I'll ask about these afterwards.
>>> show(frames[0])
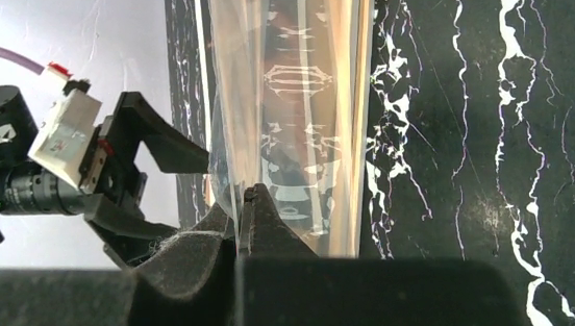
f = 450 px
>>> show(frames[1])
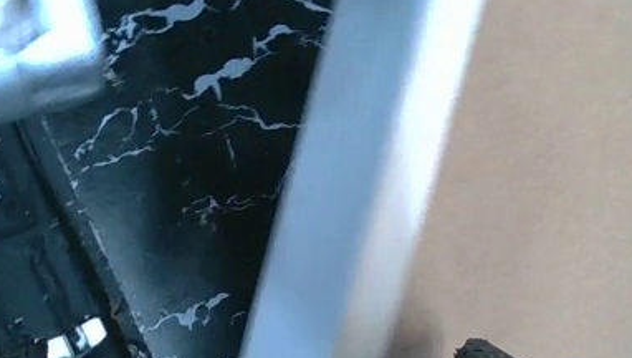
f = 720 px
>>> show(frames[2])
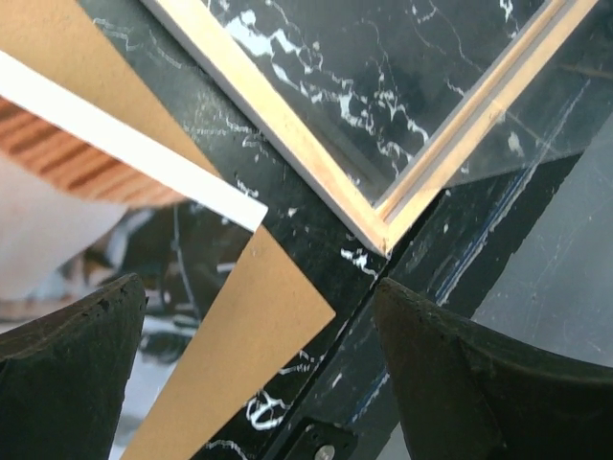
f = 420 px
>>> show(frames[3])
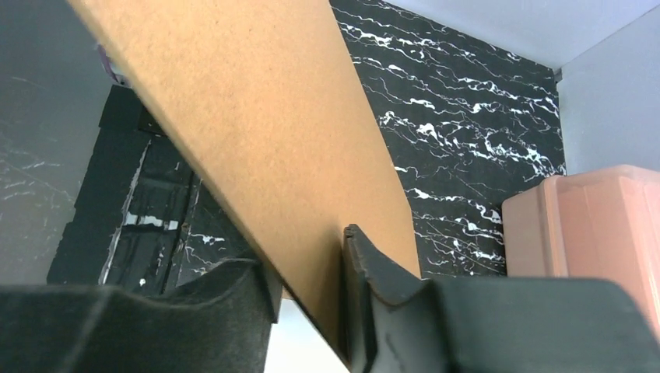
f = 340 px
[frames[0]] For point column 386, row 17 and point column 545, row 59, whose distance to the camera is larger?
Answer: point column 386, row 17
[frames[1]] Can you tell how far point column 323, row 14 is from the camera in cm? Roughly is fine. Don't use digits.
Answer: thirty-five centimetres
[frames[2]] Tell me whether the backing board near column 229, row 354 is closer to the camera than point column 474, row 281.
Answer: yes
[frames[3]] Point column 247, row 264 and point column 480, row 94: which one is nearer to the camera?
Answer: point column 247, row 264
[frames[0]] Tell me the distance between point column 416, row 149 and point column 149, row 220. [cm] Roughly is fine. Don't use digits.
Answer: sixty-six centimetres
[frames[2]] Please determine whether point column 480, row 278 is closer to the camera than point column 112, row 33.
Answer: no
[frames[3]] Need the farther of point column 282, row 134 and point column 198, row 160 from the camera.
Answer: point column 282, row 134
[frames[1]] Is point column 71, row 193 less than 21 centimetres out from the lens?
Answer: no
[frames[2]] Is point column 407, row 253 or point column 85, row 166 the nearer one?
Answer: point column 85, row 166
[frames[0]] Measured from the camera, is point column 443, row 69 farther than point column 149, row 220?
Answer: no
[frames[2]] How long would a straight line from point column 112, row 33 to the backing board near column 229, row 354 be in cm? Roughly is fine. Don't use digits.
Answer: twenty centimetres
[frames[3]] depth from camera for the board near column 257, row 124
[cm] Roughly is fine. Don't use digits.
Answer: ten centimetres
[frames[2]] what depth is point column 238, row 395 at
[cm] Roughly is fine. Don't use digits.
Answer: twenty-eight centimetres
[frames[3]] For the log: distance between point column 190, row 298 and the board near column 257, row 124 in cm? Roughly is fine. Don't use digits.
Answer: five centimetres
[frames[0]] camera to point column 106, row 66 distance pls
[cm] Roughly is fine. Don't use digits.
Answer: eighty-two centimetres
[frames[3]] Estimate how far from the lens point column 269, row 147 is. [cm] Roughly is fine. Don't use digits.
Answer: eleven centimetres
